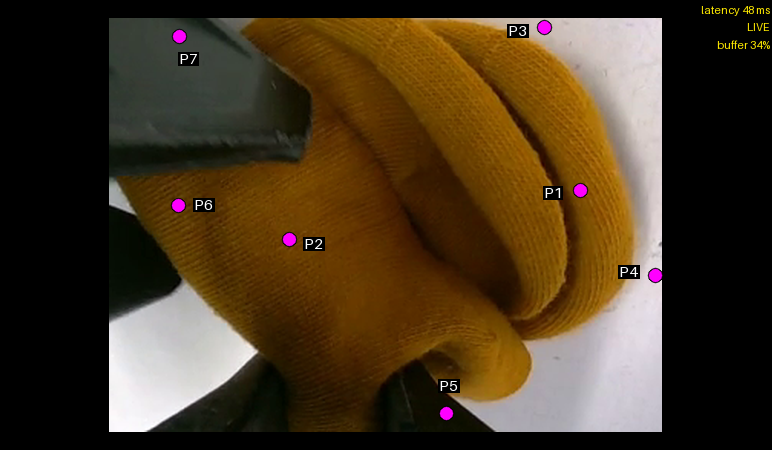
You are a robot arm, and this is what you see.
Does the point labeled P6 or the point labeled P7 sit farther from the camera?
It's the point labeled P6.
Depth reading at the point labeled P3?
Its depth is about 4.4in.
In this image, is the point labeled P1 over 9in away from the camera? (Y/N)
N
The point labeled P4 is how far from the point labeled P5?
They're about 2.5in apart.
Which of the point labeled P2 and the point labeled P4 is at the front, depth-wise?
The point labeled P2 is closest.
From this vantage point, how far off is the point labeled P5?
Somewhere near 3.6in.
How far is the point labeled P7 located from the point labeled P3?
~2.6in
